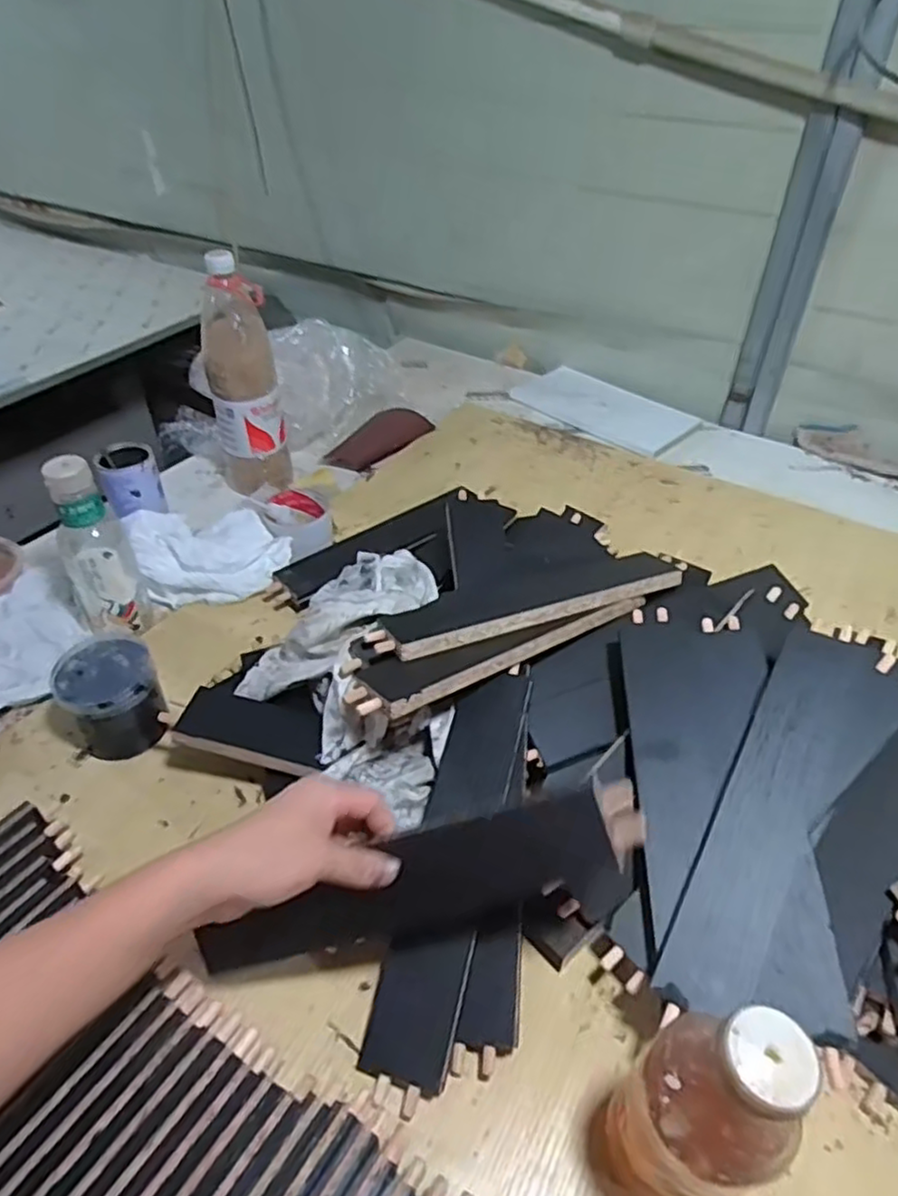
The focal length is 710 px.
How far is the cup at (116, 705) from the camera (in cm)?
63.0
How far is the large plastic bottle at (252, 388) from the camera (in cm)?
92.2
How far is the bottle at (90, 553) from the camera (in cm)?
71.3
